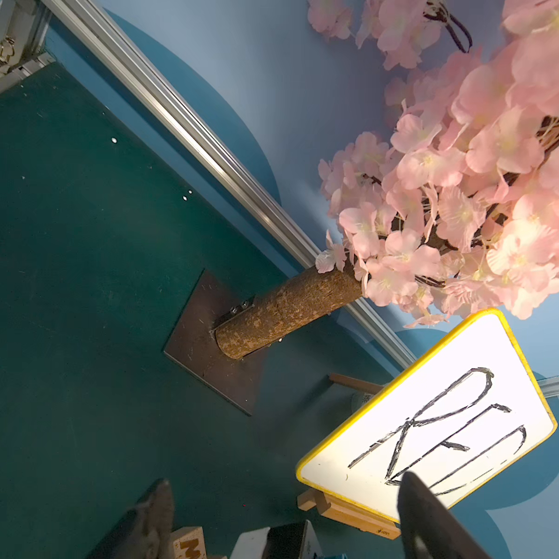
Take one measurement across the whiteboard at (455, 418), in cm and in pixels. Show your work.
Real size ≈ 27.2 cm
Edge pixels: (352, 502), (526, 362)
Size in pixels = √((526 - 352)² + (502 - 362)²) = 223 px
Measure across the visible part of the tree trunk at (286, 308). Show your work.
Real size ≈ 4.8 cm
Edge pixels: (276, 288), (296, 328)
Size in pixels = √((296 - 276)² + (328 - 288)²) = 45 px
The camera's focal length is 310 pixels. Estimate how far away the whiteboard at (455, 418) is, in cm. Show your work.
Distance from the camera = focal length × real size / size in pixels = 310 × 27.2 / 223 = 37.8 cm
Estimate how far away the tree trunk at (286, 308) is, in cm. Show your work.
Distance from the camera = focal length × real size / size in pixels = 310 × 4.8 / 45 = 33.1 cm
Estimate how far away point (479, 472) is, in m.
0.49
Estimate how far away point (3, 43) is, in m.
0.35
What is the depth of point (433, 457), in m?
0.42
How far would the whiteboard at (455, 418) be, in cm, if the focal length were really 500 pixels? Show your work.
Distance from the camera = focal length × real size / size in pixels = 500 × 27.2 / 223 = 61.0 cm
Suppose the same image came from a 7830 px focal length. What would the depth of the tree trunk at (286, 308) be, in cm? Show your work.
Distance from the camera = focal length × real size / size in pixels = 7830 × 4.8 / 45 = 835.2 cm
